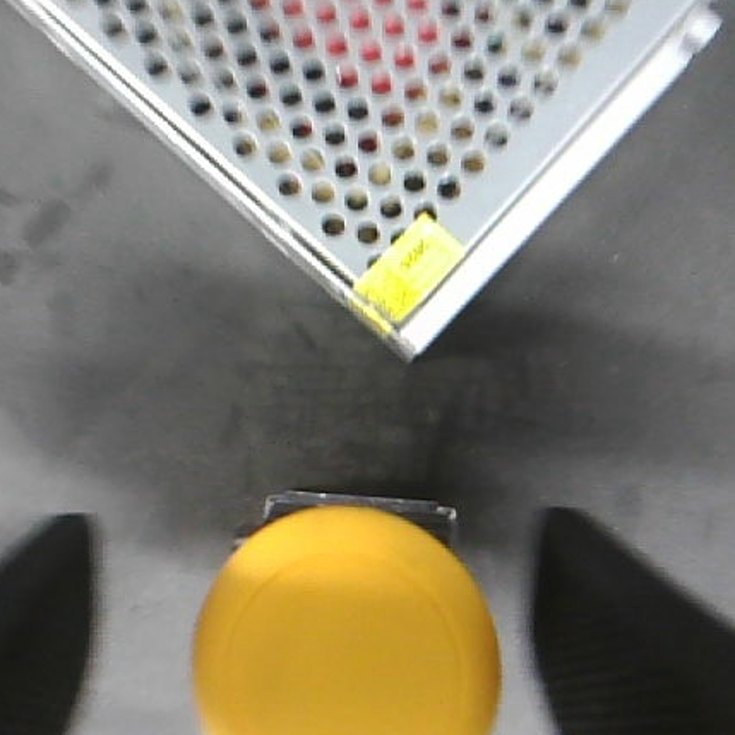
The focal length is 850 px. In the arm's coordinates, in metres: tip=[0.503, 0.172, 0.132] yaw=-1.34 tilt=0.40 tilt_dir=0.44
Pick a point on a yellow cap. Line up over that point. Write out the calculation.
Yellow cap: at (348, 653)
Going straight down, the gripper lands at: (317, 572)
Gap right in the image ~ 0.006 m
Gap up in the image ~ -0.006 m
Image right, in the arm's axes = (cos(yaw), sin(yaw)) = (cos(-1.34), sin(-1.34)) = (0.229, -0.973)
Image up, in the arm's axes = (-sin(yaw), cos(yaw)) = (0.973, 0.229)
Move = gap right * image right + gap up * image up = 0.006 * (0.229, -0.973) + (-0.006) * (0.973, 0.229) = (-0.004, -0.007) m
Goal = tip + move = (0.503, 0.172) + (-0.004, -0.007) = (0.499, 0.165) m
Length of the move = sqrt((-0.004)**2 + (-0.007)**2) = 0.008 m
Lined up already (within 0.02 m)? 0.008 < 0.02, so yes
